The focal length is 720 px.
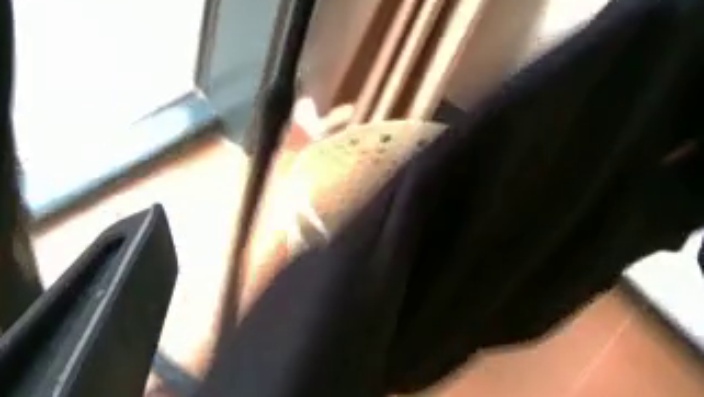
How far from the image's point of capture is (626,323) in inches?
66.14

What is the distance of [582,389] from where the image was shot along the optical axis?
1.534 m

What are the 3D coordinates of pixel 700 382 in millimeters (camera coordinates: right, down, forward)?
(844, 443, 1620)

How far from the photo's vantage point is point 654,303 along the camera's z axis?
1.652 meters

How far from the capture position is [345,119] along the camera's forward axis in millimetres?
1566

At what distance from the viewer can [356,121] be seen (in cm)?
153.0

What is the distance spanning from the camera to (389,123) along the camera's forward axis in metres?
1.387

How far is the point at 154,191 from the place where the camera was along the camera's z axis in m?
1.511

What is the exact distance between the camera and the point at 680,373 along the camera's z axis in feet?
5.316

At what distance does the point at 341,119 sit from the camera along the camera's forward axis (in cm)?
157.6
